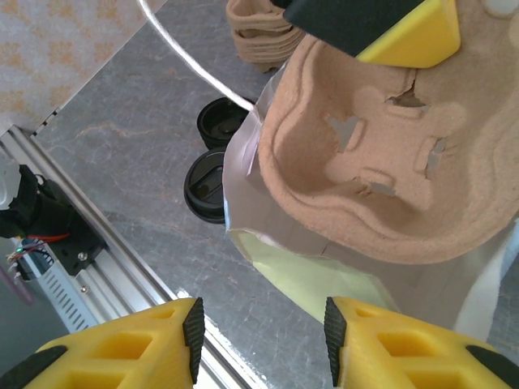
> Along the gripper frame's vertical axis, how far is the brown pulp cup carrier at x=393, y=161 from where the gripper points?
2.0 cm up.
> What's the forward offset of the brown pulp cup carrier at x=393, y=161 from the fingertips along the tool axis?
7.1 cm.
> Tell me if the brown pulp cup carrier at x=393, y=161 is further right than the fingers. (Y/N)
Y.
